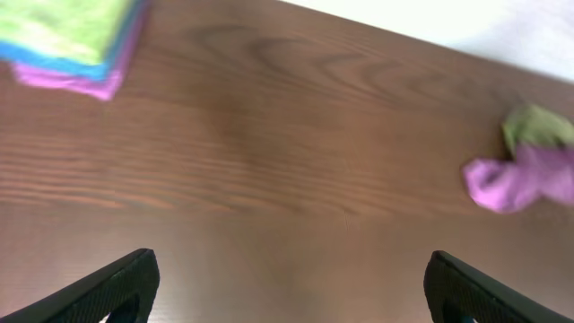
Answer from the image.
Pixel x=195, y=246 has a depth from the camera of 38 cm.
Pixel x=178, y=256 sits 37 cm from the camera.
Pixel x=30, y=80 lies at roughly 34 cm from the camera.
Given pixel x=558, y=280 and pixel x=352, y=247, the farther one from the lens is pixel x=558, y=280.
